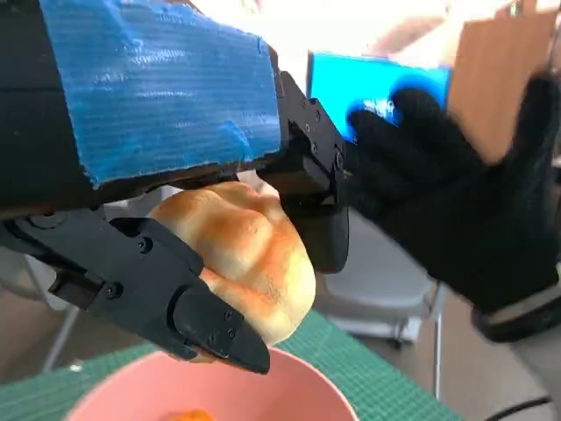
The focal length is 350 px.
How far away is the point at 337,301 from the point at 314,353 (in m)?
0.766

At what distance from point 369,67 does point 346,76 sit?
9.3 cm

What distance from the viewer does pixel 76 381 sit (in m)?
0.370

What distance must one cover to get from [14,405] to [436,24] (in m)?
5.331

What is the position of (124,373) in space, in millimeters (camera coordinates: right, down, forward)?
(-115, 120, 254)

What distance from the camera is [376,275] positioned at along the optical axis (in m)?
1.170

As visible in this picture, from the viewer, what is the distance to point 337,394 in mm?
263

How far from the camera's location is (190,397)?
0.295m

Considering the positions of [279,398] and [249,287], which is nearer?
[249,287]

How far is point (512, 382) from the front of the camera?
1465mm

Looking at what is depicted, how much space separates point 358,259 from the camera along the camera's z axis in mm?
1156

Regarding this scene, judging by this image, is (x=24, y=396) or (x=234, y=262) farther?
(x=24, y=396)

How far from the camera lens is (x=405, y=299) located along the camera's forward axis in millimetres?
1204

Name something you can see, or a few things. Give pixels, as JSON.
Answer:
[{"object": "roll", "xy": [245, 254]}]

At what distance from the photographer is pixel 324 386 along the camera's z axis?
0.902 ft

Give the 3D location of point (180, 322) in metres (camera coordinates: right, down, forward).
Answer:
(-0.027, 0.030, 0.093)

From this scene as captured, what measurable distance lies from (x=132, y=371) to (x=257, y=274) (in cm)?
19.9

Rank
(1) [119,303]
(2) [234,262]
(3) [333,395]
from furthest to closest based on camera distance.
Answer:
1. (3) [333,395]
2. (2) [234,262]
3. (1) [119,303]
